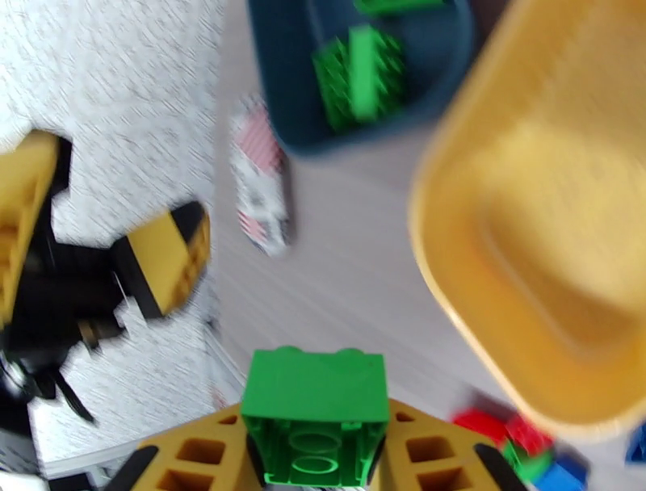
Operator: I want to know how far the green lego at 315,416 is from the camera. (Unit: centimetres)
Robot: 6.4 centimetres.
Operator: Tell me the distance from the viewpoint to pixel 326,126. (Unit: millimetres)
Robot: 250 millimetres.
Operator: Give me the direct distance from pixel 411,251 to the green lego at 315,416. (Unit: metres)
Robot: 0.194 metres.
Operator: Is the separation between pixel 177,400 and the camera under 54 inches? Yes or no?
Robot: Yes.
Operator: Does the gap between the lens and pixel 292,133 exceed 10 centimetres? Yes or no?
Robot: Yes.
